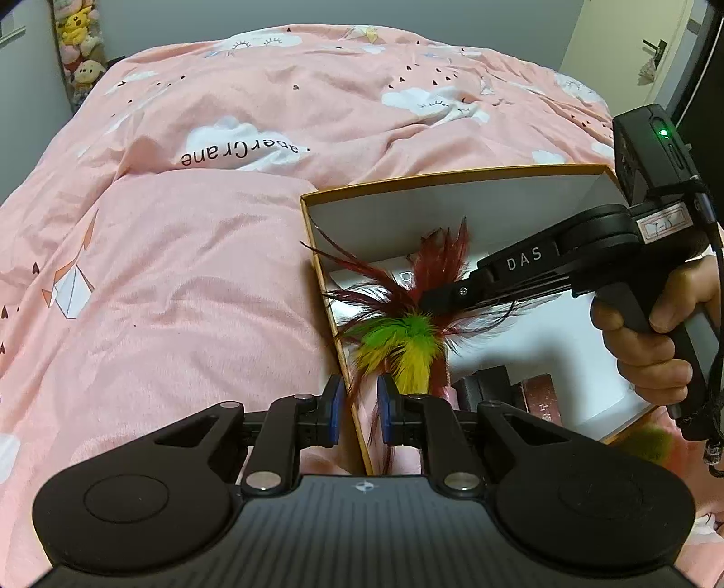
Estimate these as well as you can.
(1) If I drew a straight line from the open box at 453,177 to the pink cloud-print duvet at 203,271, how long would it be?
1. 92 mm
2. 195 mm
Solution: 2. 195 mm
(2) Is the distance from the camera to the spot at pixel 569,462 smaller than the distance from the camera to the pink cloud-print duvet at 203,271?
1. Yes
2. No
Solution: 1. Yes
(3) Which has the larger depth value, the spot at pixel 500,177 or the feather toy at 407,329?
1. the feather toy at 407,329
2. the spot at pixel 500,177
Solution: 2. the spot at pixel 500,177
